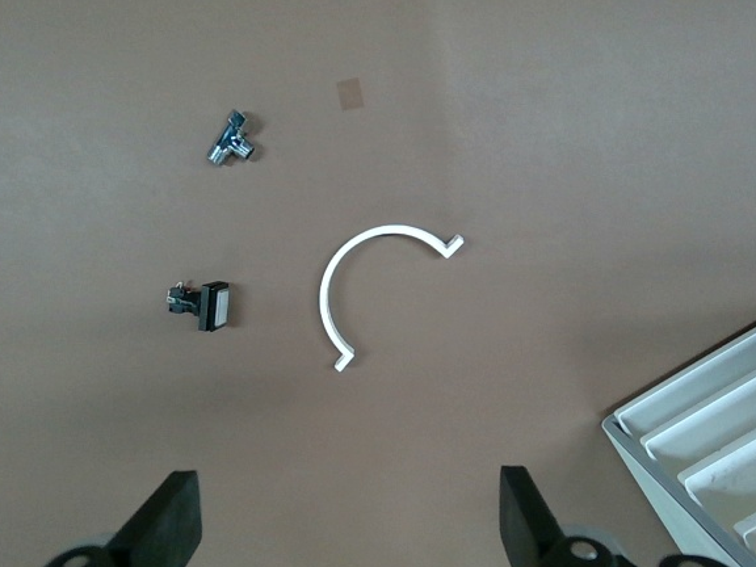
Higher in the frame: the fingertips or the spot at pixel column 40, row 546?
the fingertips

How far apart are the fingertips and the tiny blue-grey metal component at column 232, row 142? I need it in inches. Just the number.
17

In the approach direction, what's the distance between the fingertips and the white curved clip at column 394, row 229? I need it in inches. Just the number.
15

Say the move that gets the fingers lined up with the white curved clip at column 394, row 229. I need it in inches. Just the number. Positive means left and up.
-1, +4

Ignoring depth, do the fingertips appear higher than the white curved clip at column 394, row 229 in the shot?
no

